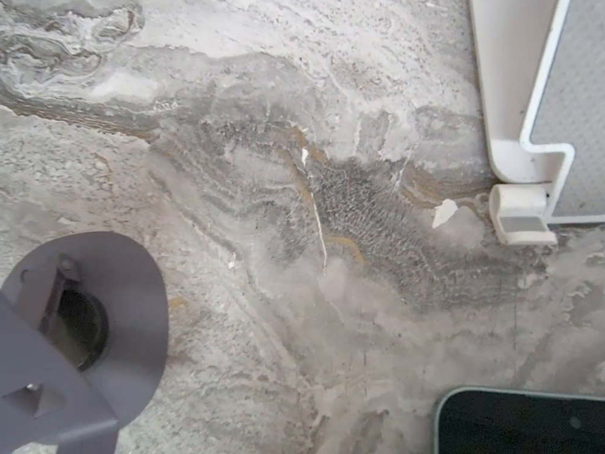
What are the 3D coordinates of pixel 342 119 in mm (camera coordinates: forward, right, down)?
(182, 17, -44)

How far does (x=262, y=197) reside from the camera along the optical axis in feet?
0.573

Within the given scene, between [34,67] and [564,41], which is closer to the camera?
[564,41]

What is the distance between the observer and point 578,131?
0.441 feet

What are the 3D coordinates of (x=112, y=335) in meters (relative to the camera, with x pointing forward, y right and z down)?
(0.162, -0.080, 0.043)

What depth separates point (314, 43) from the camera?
0.195 meters

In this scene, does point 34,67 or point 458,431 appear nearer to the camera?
point 458,431

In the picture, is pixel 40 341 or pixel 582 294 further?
pixel 582 294

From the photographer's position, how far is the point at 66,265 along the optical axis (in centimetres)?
16.5

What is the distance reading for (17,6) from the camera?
224 mm

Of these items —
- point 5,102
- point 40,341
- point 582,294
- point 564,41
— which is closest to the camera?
point 40,341

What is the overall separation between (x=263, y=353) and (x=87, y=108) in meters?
0.143

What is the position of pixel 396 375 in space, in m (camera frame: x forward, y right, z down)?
(0.148, 0.034, 0.052)

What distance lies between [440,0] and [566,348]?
0.149m

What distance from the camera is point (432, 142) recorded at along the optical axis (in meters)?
0.174

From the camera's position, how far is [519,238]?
14.3cm

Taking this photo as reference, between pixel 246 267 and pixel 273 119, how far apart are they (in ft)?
0.213

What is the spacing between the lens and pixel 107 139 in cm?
19.2

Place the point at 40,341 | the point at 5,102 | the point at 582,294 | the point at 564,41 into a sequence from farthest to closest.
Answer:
1. the point at 5,102
2. the point at 582,294
3. the point at 564,41
4. the point at 40,341

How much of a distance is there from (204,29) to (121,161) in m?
0.075

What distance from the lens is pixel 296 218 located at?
0.170 meters

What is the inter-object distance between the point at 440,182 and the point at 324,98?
0.062 m

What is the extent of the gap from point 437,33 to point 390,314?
12.1cm
